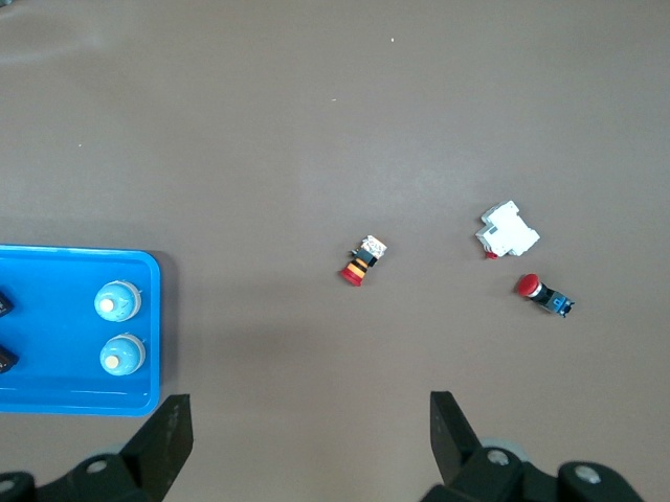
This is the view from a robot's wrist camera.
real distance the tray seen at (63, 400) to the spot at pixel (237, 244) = 14.8 in
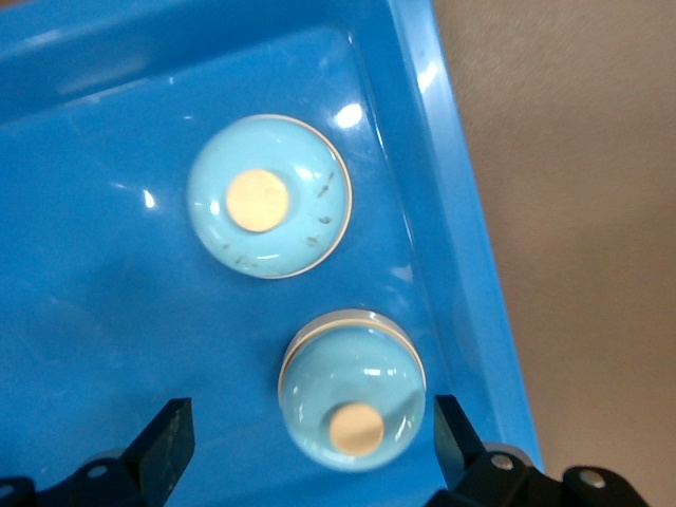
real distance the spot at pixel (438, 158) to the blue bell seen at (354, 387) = 3.5 in
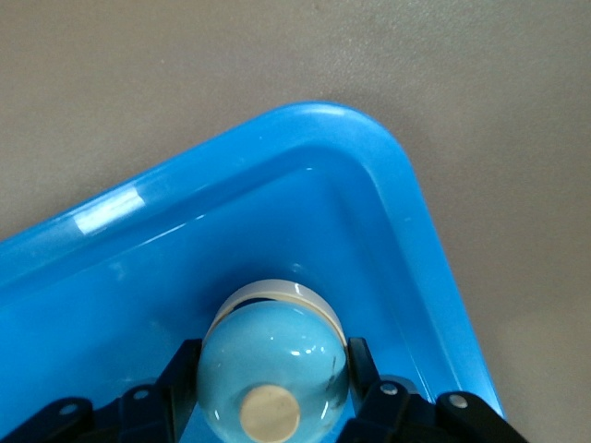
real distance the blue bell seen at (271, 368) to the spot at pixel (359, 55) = 4.8 in
